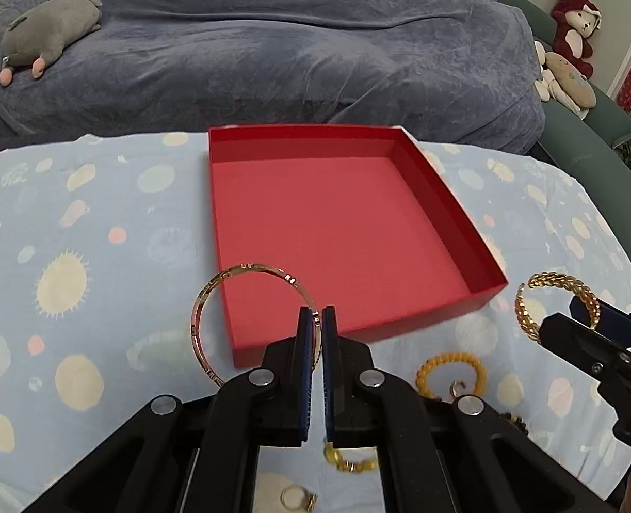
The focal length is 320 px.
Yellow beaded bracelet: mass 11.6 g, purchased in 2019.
- What's the camera's distance to pixel <142, 423>?
- 6.2 cm
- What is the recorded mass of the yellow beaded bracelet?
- The recorded mass of the yellow beaded bracelet is 11.6 g.
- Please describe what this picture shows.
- A black two-jawed gripper is positioned near a gold-coloured ring in front of an open container on a patterned cloth, with other jewellery nearby and plush toys on seating in the background.
- Where along the depth axis is the blanket-covered sofa @ <265, 27>, counting from the camera?
- 80.0 cm
- Can you tell me whether pixel <103, 135> or pixel <71, 221> is closer to the camera?
- pixel <71, 221>
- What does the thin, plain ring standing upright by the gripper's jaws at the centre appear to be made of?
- Gold-coloured metal
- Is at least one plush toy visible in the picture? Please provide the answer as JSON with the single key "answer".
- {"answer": "yes"}
